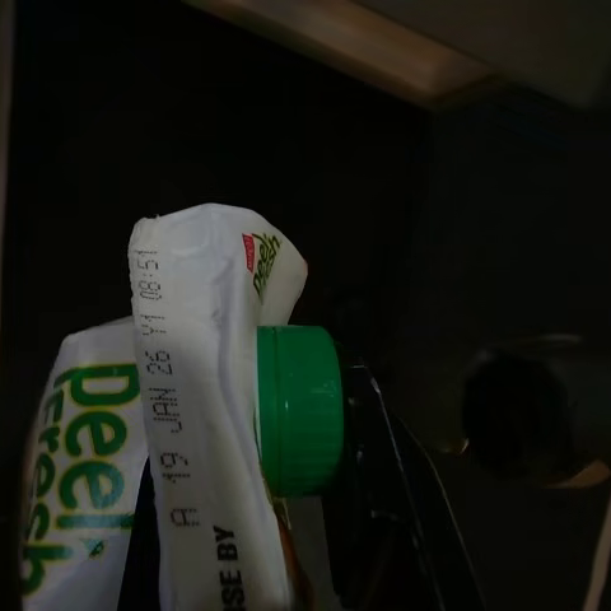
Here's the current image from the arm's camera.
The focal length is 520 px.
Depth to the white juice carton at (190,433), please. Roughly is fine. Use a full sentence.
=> From the lens, the white juice carton at (190,433) is about 7 cm away.
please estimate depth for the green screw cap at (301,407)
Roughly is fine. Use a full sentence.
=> The green screw cap at (301,407) is at a depth of 7 cm.
